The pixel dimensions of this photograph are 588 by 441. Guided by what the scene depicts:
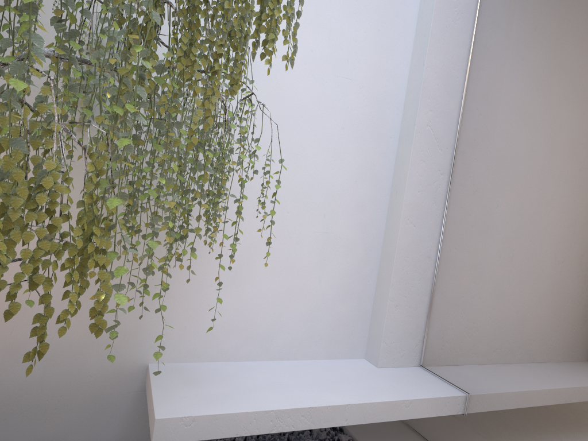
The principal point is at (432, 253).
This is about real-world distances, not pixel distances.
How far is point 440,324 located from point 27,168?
2.14 metres

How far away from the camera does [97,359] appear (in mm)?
2245

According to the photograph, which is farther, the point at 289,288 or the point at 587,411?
the point at 289,288

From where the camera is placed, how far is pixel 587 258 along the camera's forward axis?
2.01 m

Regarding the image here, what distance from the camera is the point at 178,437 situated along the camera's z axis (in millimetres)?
1834

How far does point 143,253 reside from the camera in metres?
2.30

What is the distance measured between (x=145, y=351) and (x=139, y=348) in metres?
0.03

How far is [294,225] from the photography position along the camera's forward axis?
266cm

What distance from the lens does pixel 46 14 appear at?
2013 millimetres

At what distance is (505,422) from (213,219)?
5.21 ft

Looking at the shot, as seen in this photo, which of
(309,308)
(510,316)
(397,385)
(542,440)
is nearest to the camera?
(542,440)

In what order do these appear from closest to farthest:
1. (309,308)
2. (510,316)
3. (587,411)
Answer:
1. (587,411)
2. (510,316)
3. (309,308)

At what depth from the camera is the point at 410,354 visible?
116 inches

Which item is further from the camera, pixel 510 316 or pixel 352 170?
pixel 352 170

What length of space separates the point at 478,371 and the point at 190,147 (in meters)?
1.74

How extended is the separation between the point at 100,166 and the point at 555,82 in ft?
6.20

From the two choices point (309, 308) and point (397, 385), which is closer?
point (397, 385)

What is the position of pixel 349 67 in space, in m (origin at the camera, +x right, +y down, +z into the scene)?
(-0.47, -1.05, 2.73)

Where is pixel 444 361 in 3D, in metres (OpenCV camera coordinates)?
(0.10, 0.62, 2.77)

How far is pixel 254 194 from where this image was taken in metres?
2.53

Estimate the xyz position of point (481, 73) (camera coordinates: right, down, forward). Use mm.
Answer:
(278, -1037, 2793)

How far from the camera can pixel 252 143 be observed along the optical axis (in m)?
2.50

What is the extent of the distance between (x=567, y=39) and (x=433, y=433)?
2.18 m
